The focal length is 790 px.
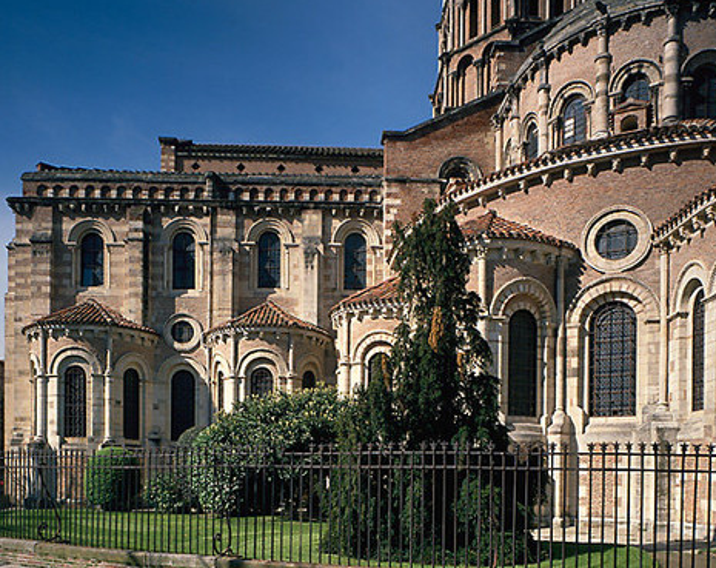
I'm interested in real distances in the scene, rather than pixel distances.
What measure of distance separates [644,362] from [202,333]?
17822mm

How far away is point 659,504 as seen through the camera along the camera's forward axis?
18.3 metres

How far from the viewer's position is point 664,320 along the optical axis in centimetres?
1921

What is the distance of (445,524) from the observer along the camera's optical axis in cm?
1178

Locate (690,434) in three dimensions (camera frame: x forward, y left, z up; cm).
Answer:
(1744, -727, -330)

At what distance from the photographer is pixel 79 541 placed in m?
13.7

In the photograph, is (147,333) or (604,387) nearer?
(604,387)

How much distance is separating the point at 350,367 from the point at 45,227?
14863mm

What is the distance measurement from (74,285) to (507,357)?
1943 centimetres

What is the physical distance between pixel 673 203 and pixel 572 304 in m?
3.51

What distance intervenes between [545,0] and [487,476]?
27560 millimetres

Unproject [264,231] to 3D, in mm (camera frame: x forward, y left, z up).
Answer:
(32564, 3869, 2156)

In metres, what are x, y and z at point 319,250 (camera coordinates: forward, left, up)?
(31.97, 1.56, 1.37)

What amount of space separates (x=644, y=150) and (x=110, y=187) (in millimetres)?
21116

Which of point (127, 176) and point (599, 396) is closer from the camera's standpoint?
point (599, 396)

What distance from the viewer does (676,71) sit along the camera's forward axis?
2239 cm

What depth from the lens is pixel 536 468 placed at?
9890 mm

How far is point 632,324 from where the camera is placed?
19985 mm

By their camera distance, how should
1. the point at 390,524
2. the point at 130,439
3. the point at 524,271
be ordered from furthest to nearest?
the point at 130,439
the point at 524,271
the point at 390,524

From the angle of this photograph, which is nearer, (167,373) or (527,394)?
(527,394)

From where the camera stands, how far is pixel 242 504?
19902 mm

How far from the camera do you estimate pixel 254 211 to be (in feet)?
106

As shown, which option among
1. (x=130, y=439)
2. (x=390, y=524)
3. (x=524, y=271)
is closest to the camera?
(x=390, y=524)
